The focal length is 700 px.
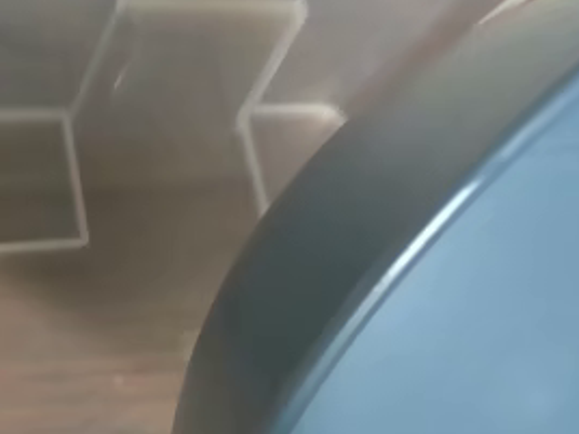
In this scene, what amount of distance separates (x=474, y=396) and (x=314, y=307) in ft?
0.25

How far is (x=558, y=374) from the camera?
140 mm

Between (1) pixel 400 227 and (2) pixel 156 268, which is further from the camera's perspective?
(2) pixel 156 268

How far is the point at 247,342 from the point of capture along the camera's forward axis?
0.08 meters

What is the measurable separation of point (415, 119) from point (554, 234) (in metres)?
0.05

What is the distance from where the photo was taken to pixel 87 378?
321 millimetres

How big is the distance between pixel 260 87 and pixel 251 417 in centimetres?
32.8

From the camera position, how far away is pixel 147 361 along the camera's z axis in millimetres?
337

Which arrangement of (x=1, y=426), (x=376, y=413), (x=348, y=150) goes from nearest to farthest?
(x=348, y=150) → (x=376, y=413) → (x=1, y=426)

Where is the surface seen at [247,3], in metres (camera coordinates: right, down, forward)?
(-0.020, -0.093, 0.317)

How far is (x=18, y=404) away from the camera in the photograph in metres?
0.30

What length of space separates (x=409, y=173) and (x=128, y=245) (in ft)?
0.97

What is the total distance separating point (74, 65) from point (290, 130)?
0.455 ft

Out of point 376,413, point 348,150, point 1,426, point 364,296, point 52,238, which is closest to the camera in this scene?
point 364,296

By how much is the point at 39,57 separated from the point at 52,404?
0.16m

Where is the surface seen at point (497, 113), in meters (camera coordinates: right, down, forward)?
(0.018, -0.009, 0.070)

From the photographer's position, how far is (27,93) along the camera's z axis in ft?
1.09

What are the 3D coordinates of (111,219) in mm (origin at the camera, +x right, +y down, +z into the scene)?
(-92, 1, 354)

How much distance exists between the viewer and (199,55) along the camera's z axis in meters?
0.34

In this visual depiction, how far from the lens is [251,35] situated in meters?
0.34

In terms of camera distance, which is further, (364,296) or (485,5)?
(485,5)

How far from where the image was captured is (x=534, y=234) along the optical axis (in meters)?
0.12

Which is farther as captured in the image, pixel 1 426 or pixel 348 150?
pixel 1 426
